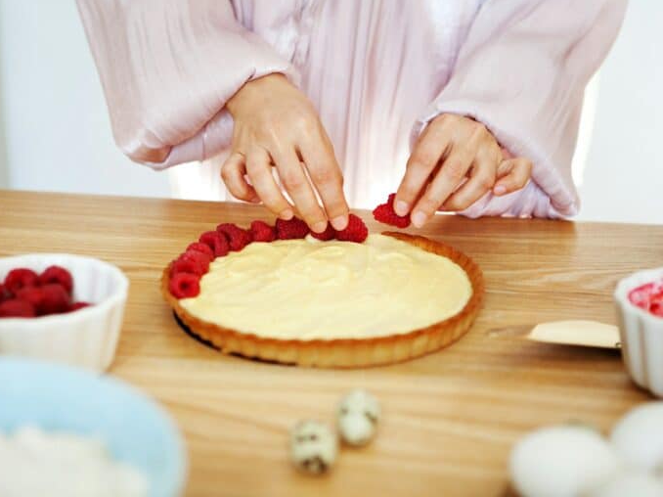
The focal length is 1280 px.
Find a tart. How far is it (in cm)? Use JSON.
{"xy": [334, 299], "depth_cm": 92.2}
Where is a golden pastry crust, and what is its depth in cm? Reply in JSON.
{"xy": [346, 346], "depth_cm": 84.3}
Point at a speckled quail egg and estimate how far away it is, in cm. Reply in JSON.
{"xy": [358, 417], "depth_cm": 76.0}
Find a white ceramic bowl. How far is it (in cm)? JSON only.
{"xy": [51, 330], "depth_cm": 78.4}
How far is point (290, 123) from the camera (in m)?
1.05
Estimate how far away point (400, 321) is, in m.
0.89
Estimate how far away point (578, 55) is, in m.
1.23
